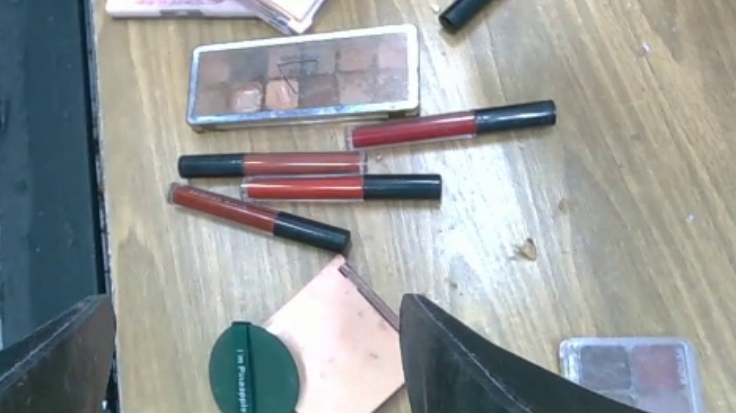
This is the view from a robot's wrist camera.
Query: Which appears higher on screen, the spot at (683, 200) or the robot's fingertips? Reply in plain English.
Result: The spot at (683, 200) is higher in the photo.
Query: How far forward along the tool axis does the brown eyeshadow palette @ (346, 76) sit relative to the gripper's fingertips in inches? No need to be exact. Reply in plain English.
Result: The gripper's remaining advance to be level with the brown eyeshadow palette @ (346, 76) is 8 inches.
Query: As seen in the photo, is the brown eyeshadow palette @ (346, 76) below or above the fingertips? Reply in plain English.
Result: The brown eyeshadow palette @ (346, 76) appears above the fingertips in the photo.
